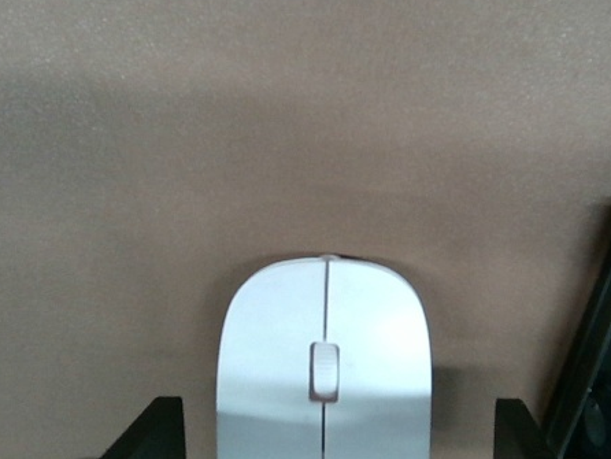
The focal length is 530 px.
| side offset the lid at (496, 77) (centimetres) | Not found |
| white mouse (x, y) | (323, 408) |
